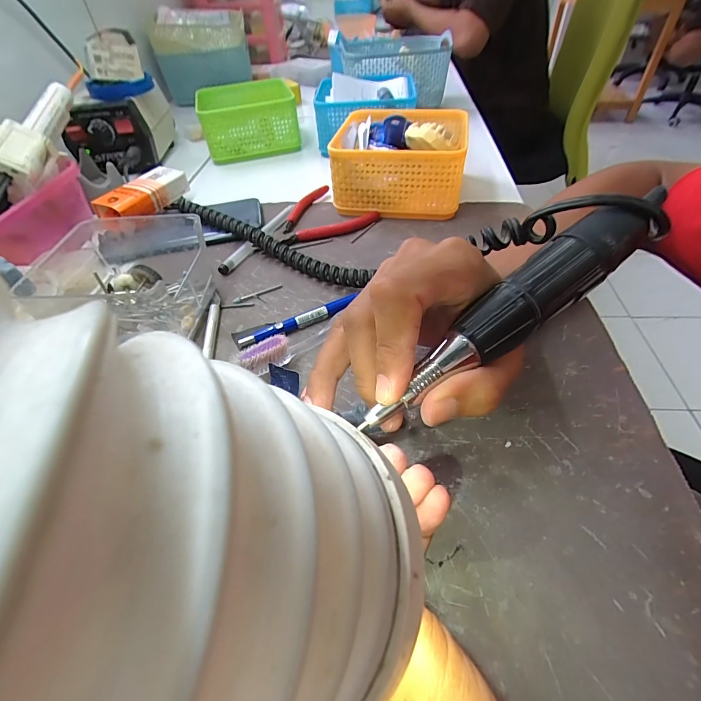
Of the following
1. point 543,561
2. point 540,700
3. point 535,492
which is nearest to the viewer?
point 540,700

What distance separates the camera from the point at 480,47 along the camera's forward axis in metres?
1.028

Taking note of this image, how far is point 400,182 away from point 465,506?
292mm

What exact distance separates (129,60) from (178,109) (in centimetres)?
30.4

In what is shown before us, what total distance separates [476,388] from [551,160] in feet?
4.470

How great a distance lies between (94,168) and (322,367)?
1.688 ft

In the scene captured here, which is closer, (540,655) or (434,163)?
(540,655)

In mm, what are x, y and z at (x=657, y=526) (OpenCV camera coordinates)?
(144, 83, 175)

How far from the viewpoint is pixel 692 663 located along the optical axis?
0.142 m

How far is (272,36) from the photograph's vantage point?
88.2 centimetres

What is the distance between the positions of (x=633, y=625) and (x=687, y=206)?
0.950 feet

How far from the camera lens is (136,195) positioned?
1.262 ft

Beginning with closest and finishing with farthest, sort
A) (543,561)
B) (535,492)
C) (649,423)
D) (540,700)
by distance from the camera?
(540,700)
(543,561)
(535,492)
(649,423)

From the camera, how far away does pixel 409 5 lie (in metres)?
1.065

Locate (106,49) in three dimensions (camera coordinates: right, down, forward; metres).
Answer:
(-0.285, -0.352, 0.436)

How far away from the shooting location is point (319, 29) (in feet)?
3.422

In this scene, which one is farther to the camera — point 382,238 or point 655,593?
point 382,238

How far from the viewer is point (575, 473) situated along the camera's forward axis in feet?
0.636

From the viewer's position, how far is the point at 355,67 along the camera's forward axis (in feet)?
1.855

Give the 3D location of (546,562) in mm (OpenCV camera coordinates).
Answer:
(88, 96, 168)

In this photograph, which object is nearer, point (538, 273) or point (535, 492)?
point (538, 273)

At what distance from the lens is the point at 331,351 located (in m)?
0.171

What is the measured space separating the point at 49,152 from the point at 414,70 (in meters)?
0.497
